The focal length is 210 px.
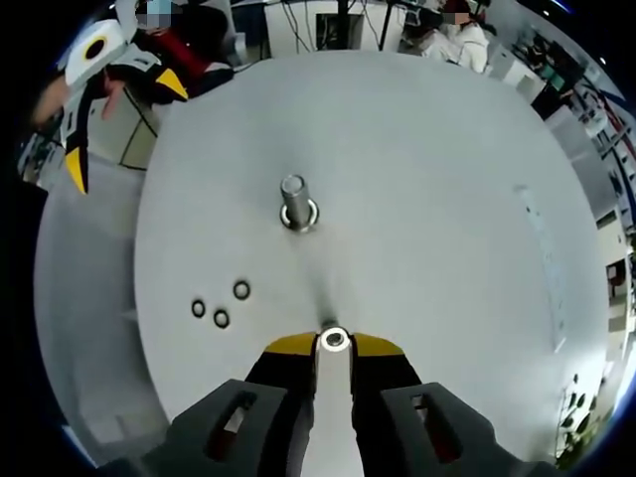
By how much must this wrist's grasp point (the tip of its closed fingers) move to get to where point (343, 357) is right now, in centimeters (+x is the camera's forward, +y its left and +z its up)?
(4.5, -1.2, -4.1)

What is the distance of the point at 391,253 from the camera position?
0.199 meters

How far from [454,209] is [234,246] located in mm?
250

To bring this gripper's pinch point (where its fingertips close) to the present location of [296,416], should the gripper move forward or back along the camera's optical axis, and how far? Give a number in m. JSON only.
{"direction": "back", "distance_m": 0.075}

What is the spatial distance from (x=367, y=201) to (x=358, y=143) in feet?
0.276

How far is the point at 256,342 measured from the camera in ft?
0.568

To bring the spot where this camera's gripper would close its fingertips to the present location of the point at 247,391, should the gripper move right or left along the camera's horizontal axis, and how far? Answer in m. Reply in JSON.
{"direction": "left", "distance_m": 0.031}

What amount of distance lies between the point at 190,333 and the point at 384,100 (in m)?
0.410

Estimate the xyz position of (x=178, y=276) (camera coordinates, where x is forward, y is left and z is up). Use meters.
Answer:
(0.189, 0.161, -0.036)

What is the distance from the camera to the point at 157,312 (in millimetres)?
176

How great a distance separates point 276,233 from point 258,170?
84 mm

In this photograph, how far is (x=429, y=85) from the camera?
0.301 meters

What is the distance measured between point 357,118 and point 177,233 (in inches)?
10.88

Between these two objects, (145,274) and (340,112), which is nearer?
(145,274)

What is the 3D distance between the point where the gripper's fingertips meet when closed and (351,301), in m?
0.064

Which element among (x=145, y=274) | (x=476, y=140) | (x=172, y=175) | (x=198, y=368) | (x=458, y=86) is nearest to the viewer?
(x=198, y=368)

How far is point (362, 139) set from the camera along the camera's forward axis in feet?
0.796

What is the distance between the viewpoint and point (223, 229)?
0.674 ft

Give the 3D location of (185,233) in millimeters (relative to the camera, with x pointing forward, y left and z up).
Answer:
(204, 161, 12)

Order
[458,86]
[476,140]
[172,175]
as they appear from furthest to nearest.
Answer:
[458,86] > [476,140] > [172,175]

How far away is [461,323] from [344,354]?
12.7cm

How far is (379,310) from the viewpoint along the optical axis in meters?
0.183

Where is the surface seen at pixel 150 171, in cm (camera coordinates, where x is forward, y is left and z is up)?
(23.5, 27.8, 11.5)

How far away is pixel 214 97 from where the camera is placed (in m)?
0.283

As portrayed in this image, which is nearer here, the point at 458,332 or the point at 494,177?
the point at 458,332

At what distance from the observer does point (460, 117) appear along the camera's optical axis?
0.273m

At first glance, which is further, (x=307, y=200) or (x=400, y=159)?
(x=400, y=159)
